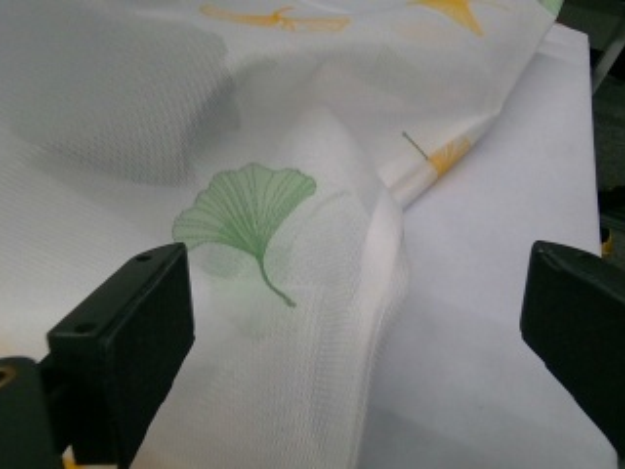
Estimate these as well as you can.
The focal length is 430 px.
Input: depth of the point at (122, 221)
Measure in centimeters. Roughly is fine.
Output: About 14 cm.
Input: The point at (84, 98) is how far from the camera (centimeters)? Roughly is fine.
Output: About 14 cm.
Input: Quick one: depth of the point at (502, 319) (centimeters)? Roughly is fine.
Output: About 16 cm.
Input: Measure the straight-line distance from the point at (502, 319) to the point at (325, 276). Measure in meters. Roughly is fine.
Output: About 0.08 m.
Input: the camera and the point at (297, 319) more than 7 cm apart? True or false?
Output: True.
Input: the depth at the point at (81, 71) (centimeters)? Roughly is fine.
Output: About 14 cm.
